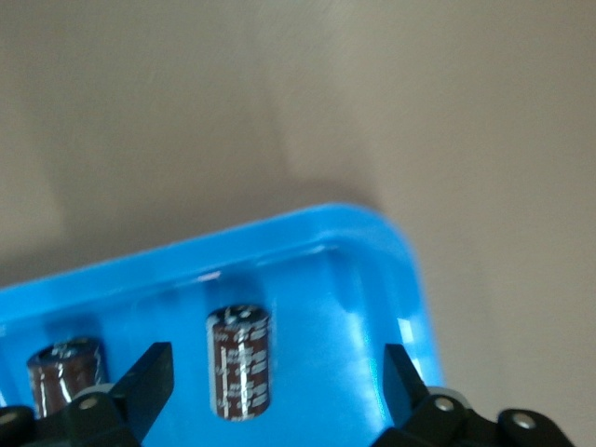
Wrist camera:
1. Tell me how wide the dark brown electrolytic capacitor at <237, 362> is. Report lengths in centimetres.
About 2.7 cm.
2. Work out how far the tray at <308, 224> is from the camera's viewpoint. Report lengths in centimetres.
About 14.8 cm.
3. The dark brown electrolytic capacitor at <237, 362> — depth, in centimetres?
About 15.7 cm.
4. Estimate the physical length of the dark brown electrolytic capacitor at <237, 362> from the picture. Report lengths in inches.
About 2.1 in.
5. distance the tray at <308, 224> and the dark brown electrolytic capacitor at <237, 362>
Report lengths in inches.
About 2.7 in.
